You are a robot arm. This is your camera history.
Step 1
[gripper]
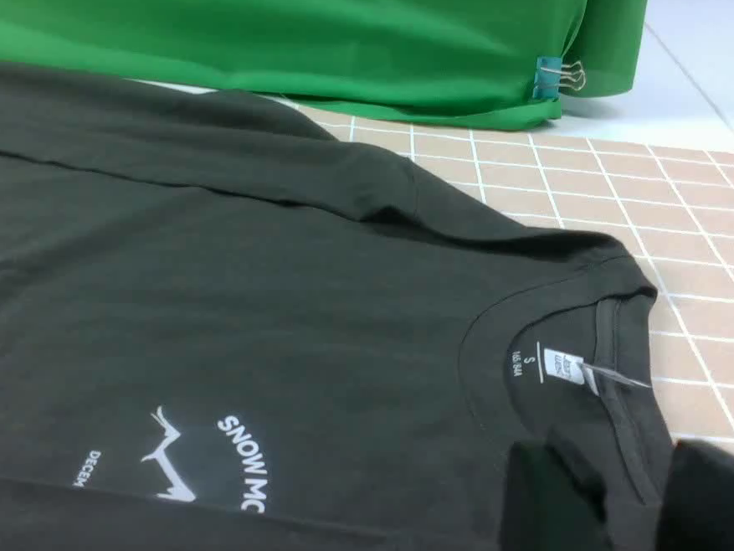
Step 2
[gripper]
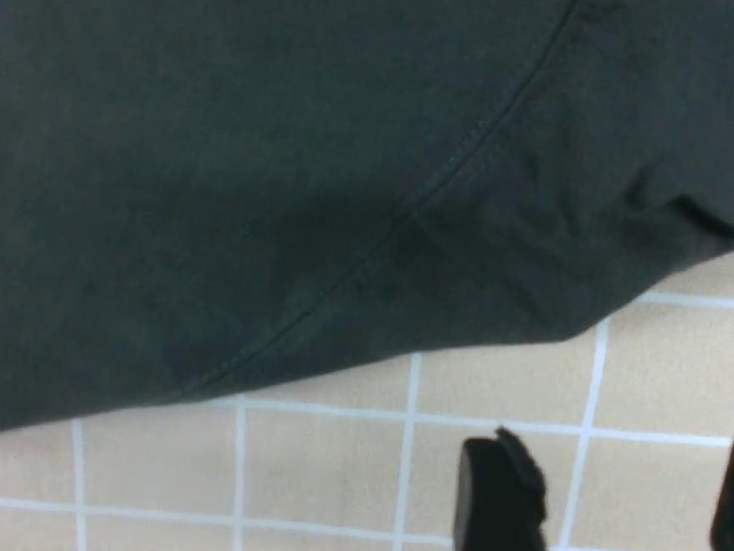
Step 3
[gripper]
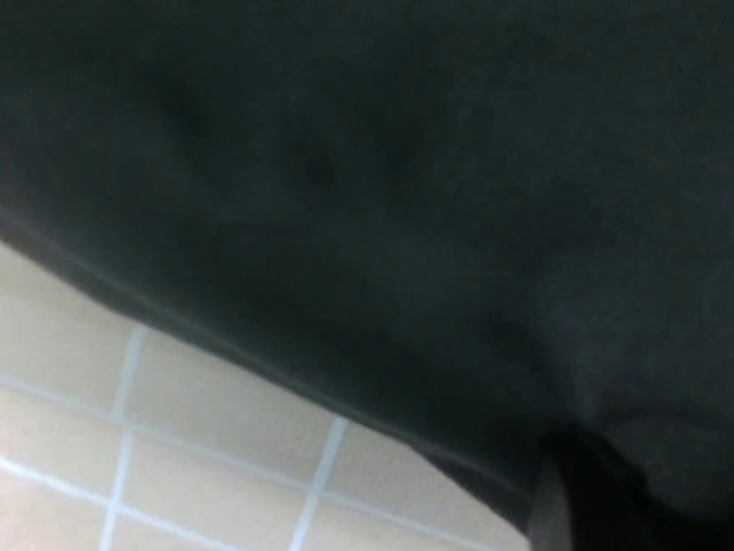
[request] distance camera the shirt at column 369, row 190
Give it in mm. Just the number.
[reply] 145
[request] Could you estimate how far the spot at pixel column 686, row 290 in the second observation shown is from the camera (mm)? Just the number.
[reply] 205
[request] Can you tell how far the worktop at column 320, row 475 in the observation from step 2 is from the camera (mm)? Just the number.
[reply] 217
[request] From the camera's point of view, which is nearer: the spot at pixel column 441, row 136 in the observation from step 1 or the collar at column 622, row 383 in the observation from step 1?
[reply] collar at column 622, row 383 in the observation from step 1
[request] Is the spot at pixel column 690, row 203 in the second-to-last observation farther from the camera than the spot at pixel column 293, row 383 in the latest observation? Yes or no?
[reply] Yes
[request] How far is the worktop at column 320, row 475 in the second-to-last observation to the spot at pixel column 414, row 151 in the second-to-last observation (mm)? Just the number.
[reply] 96
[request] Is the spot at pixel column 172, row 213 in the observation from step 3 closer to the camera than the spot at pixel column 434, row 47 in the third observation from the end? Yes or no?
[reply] Yes
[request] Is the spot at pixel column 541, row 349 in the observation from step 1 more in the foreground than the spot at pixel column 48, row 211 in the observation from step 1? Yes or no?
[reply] Yes
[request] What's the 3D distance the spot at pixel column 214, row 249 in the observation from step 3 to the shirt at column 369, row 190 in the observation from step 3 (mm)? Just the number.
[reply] 33
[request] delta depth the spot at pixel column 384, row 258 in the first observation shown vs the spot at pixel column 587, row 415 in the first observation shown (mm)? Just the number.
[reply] 98
